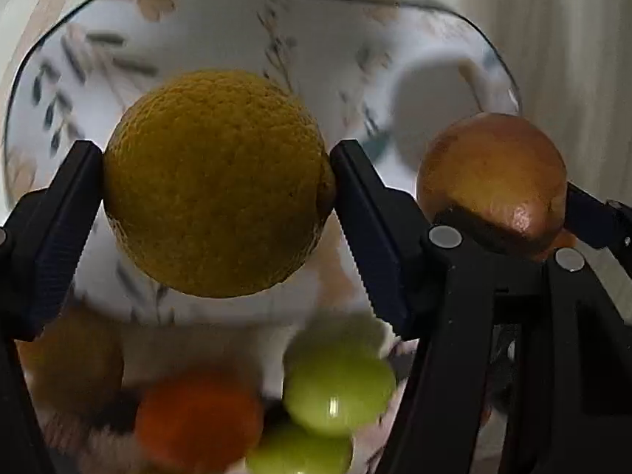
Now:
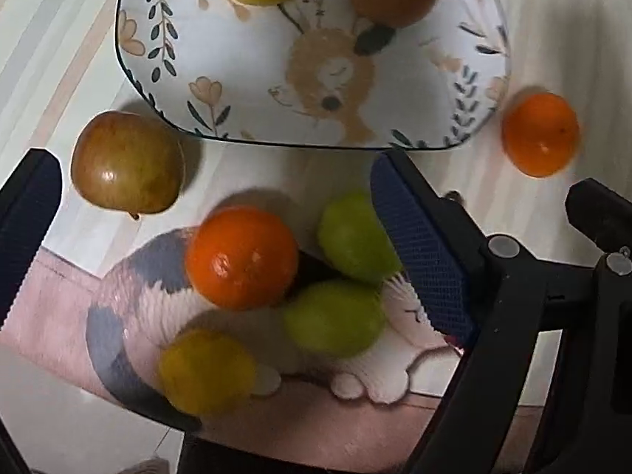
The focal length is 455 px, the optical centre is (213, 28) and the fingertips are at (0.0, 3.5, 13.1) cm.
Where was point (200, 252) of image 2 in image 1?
[154, 426]
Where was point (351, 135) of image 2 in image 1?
[326, 292]
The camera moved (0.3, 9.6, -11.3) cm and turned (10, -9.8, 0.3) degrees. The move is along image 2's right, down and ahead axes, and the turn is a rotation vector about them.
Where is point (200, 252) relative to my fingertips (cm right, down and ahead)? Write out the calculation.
In image 1: (154, 426)
Lens distortion: too large to triangulate
Depth by eye ~ 22.9 cm
Right of the camera ~ -0.7 cm
Down from the camera ~ 12.4 cm
Offset = (right, down, depth) - fingertips = (-0.7, 12.4, 22.9) - (0.0, 3.5, 13.1) = (-0.7, 8.9, 9.8) cm
If I closed now, would that point be between the fingertips? no
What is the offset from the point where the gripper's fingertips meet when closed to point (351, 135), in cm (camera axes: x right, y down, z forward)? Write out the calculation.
In image 1: (326, 292)
Lens distortion: too large to triangulate
Depth by eye ~ 27.1 cm
Right of the camera ~ 8.6 cm
Down from the camera ~ 6.7 cm
Offset = (right, down, depth) - fingertips = (8.6, 6.7, 27.1) - (0.0, 3.5, 13.1) = (8.6, 3.2, 14.0) cm
If I closed now, would that point be between the fingertips? no
